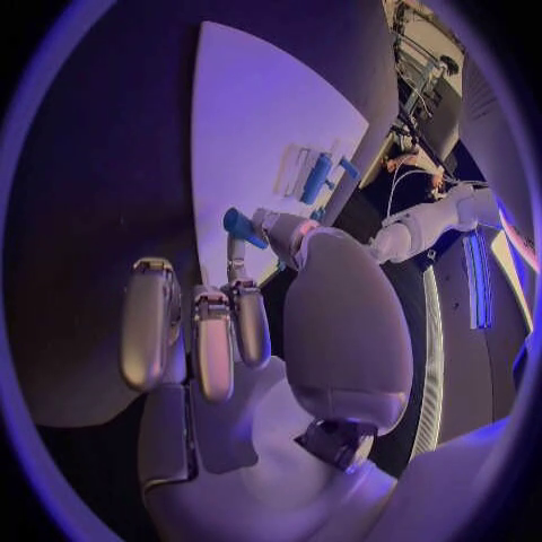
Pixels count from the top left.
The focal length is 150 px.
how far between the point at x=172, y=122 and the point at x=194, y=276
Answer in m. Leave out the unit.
0.143
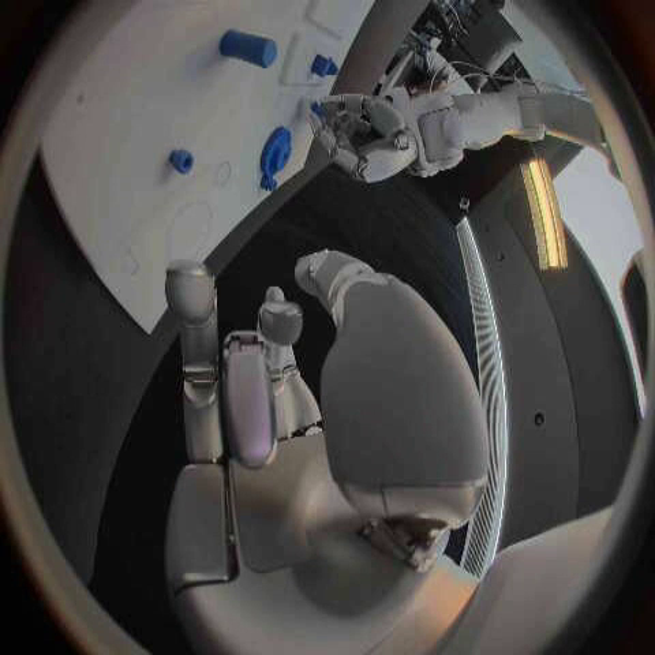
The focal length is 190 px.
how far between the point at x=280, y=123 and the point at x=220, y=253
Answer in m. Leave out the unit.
0.189
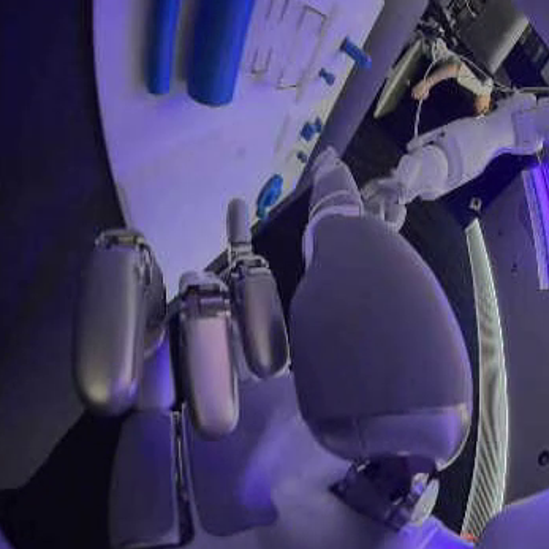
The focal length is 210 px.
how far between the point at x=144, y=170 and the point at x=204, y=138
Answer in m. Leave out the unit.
0.059
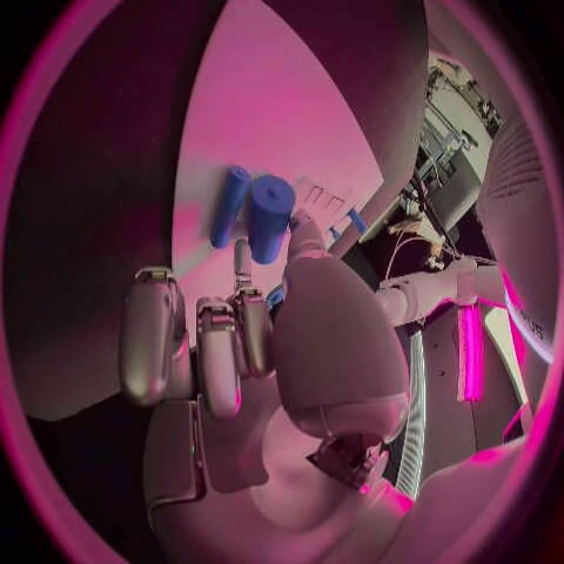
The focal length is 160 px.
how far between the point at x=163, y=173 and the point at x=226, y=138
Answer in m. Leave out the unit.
0.038
